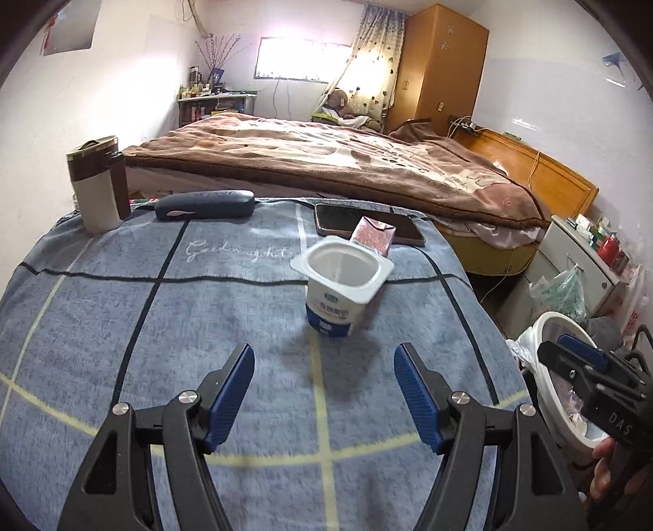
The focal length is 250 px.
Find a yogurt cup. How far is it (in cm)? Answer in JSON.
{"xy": [342, 286], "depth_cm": 16.6}
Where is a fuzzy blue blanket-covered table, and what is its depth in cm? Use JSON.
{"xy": [163, 327], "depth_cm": 17.8}
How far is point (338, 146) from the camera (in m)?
1.062
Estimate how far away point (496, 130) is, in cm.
133.3
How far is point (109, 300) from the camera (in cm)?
18.2
